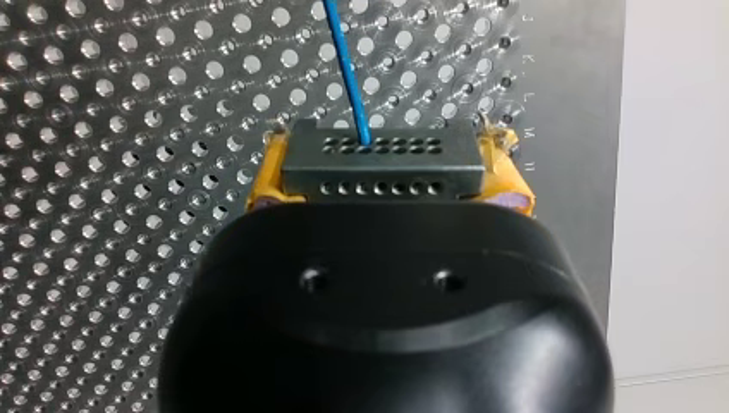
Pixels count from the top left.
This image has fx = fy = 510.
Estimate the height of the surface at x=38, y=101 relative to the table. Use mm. It's 0 millimetres up.
